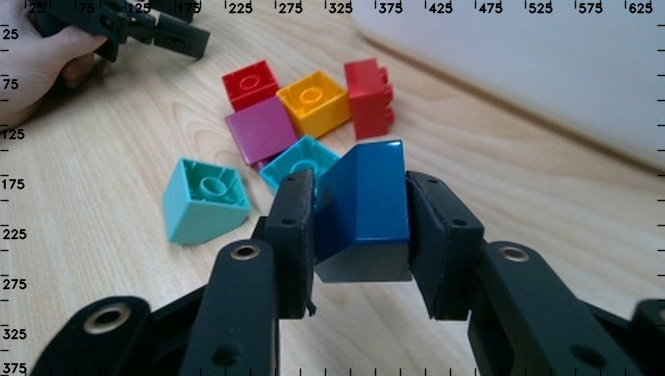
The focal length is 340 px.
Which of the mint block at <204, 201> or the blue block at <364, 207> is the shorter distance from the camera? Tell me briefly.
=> The blue block, by the look of it.
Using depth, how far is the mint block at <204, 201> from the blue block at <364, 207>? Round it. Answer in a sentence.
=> The distance is about 4 inches.
